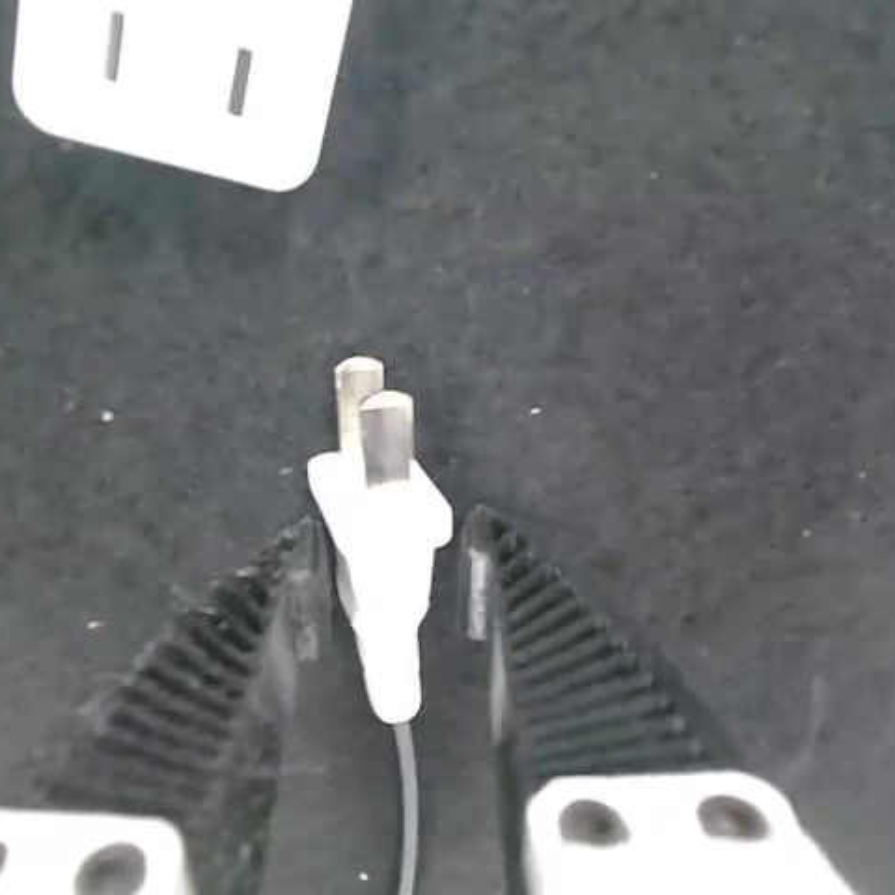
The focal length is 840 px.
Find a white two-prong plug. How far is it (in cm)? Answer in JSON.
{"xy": [388, 517], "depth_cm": 10.9}
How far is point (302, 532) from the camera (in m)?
0.120
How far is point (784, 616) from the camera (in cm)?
14.4
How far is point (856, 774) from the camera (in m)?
0.161
